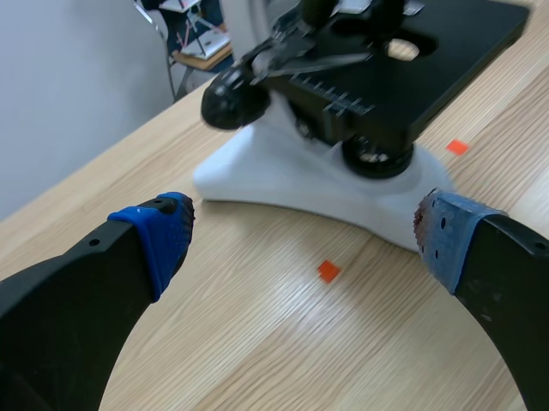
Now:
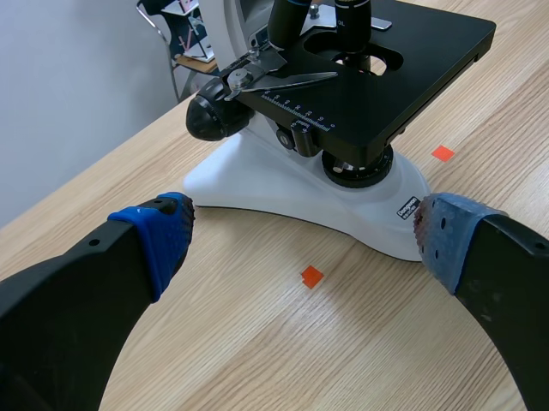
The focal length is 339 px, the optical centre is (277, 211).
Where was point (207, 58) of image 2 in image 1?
[205, 55]
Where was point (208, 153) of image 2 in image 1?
[218, 145]
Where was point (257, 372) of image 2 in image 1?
[275, 369]
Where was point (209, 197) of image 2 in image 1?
[219, 190]
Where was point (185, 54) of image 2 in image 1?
[183, 51]
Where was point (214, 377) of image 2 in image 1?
[229, 375]
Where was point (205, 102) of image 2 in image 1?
[221, 90]
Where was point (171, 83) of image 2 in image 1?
[167, 81]
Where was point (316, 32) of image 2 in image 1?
[341, 17]
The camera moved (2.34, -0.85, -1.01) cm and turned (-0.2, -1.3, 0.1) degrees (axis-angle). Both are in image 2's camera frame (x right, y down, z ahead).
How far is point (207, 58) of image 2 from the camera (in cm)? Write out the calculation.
Match in image 1: (205, 55)
Lens distortion: small
With the camera's turn undone = (205, 55) rotated by (0.2, 1.3, -0.1) degrees = (213, 54)
Parallax in x = 213 − 207 = 6 px, too small to triangulate
Depth by eye ≈ 116.1 cm
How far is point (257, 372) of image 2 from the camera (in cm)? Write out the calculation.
Match in image 1: (275, 369)
Lens distortion: small
With the camera's turn undone = (275, 369) rotated by (0.2, 1.3, -0.1) degrees = (283, 368)
Parallax in x = 283 − 257 = 26 px
Pixels from centre = 283 − 277 = 6 px
Depth = (focal length × move right − pixels from centre × move ahead) / parallax = (339 × 2.34 − 6 × (-1.01)) / 26 = (793.26 − (-6.06)) / 26 = 799.32 / 26 = 30.7 cm
